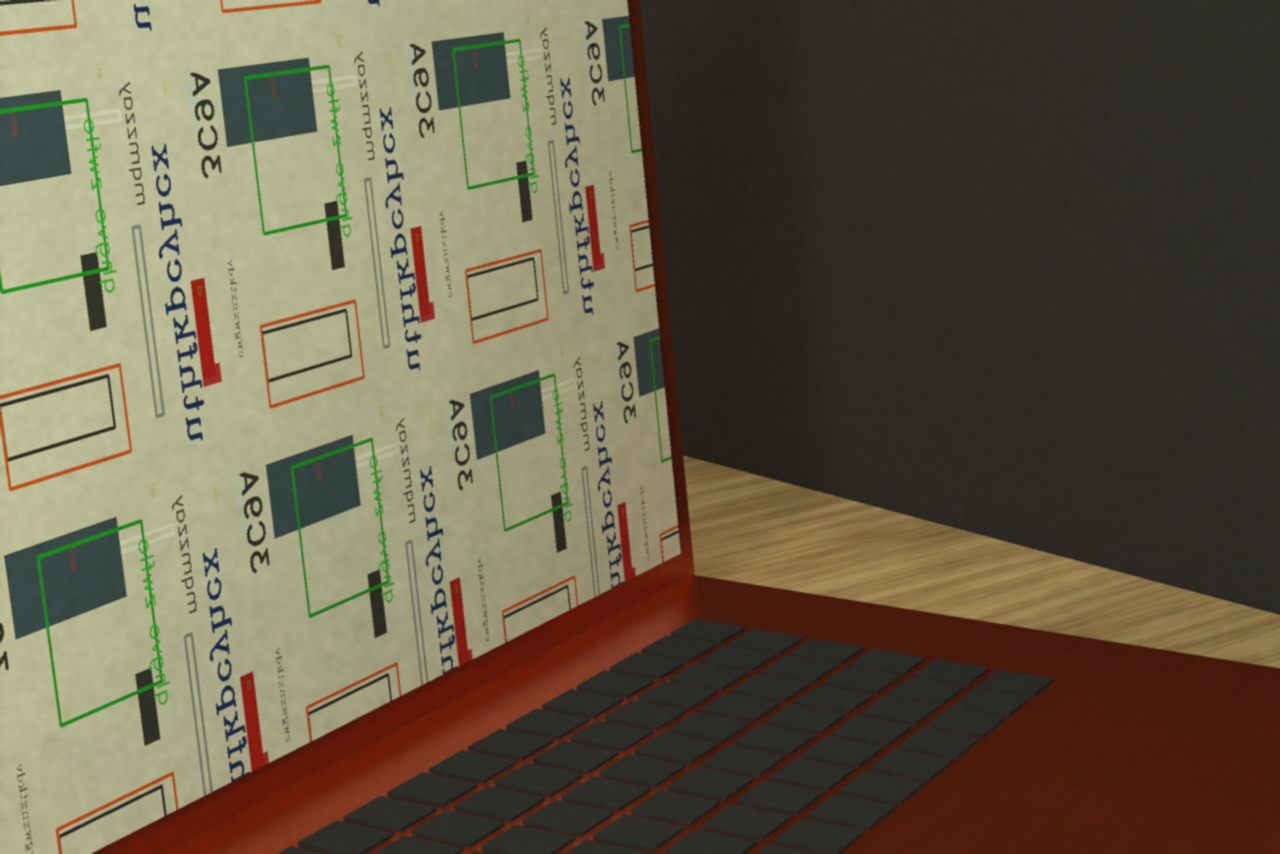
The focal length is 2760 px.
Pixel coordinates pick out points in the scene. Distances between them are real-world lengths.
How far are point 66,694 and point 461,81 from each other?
0.224 meters

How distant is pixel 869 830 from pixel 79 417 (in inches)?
8.20

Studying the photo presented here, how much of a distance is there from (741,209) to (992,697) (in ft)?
1.071

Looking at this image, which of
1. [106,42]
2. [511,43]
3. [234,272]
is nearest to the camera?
[106,42]

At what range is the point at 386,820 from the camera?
652mm

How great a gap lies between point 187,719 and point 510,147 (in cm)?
20.7

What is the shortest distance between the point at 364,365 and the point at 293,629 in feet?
0.239

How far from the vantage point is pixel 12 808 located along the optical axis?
23.07 inches

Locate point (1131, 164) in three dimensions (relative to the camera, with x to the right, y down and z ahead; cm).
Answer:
(15.9, -8.5, 89.4)

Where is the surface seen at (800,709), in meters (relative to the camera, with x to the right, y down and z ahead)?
(0.043, 0.075, 0.736)

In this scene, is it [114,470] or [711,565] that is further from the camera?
[711,565]

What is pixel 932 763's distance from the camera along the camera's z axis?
69.7 cm

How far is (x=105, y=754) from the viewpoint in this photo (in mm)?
613

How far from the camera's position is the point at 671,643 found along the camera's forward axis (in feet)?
2.597

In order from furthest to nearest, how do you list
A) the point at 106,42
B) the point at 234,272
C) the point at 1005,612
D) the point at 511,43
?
the point at 1005,612 → the point at 511,43 → the point at 234,272 → the point at 106,42

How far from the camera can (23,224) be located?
59.1 centimetres

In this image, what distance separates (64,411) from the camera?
602 mm

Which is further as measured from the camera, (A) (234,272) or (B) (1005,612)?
(B) (1005,612)

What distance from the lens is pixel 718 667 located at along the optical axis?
0.770 meters

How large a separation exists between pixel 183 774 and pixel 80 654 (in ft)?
0.155

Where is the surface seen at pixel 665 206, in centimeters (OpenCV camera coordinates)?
(1.0, -8.5, 106.1)

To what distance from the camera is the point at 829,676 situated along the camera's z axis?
0.767 meters

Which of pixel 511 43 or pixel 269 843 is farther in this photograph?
pixel 511 43
